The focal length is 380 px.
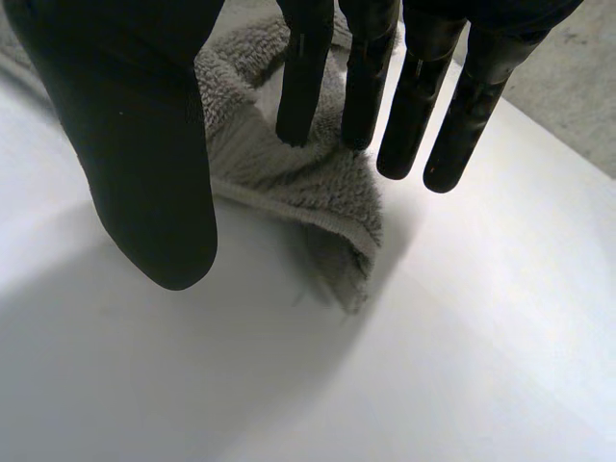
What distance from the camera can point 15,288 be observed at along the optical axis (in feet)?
0.515

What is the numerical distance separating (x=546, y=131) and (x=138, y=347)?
0.615 m

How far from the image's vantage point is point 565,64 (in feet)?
1.737

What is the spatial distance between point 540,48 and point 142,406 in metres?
0.644

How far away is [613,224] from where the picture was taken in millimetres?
422

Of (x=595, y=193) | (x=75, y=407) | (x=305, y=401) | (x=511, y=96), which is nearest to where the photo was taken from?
(x=75, y=407)

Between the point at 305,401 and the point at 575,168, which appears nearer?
the point at 305,401

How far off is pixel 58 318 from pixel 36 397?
3.0 centimetres

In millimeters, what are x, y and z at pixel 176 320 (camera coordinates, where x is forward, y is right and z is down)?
(176, -60, 43)

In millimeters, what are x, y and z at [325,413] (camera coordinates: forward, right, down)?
(182, 10, 90)

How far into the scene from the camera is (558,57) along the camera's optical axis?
1.738ft

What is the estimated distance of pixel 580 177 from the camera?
48.8cm

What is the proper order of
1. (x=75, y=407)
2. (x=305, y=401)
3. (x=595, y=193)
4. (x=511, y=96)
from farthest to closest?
1. (x=511, y=96)
2. (x=595, y=193)
3. (x=305, y=401)
4. (x=75, y=407)

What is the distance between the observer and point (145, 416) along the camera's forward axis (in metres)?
0.153

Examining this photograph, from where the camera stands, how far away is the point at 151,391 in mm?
158

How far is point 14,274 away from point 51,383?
0.162 feet

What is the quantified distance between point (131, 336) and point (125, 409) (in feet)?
0.096

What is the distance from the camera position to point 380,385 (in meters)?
0.202

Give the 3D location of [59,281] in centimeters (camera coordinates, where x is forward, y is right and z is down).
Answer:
(16.4, -10.7, 2.3)

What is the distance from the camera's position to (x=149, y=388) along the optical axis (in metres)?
0.158

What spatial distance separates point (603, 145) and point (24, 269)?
693mm

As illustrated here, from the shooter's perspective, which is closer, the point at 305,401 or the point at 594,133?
the point at 305,401

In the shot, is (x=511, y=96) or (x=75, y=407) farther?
(x=511, y=96)
